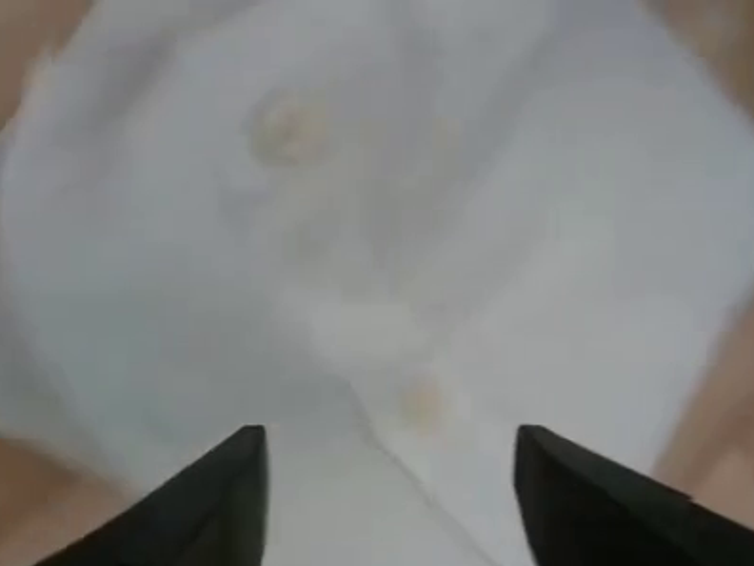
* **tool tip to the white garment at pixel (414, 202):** 15.2 cm
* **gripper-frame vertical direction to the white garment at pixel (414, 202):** up
